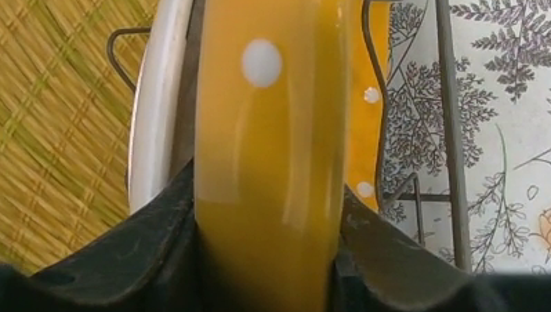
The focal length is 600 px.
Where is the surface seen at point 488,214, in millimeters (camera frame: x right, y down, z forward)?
(104, 28, 295)

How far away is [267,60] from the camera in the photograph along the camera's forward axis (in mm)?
92

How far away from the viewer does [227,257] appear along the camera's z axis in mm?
102

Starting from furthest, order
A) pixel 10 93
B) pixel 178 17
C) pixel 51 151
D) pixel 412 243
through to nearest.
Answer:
pixel 51 151
pixel 10 93
pixel 178 17
pixel 412 243

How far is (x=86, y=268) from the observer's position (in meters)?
0.079

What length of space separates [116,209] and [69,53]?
8.3cm

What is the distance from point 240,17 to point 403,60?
216mm

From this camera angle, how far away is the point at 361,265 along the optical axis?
0.081m

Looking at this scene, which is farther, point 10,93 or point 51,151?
point 51,151

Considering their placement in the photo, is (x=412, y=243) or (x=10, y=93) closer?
(x=412, y=243)

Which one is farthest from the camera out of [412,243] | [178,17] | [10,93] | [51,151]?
[51,151]

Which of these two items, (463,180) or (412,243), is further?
(463,180)

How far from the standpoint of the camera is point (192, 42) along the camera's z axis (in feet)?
0.429

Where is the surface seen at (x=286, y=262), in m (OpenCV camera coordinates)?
(0.002, 0.017, 0.098)

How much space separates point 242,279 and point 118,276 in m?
0.030

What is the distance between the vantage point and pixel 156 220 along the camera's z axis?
0.100 m

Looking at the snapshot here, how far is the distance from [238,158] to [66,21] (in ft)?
0.703

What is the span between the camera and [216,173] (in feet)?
0.321

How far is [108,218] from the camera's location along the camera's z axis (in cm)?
30.4

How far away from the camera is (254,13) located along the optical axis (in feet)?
0.305

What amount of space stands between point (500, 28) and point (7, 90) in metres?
0.224

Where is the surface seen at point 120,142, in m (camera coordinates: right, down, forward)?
(-0.080, -0.007, 0.309)
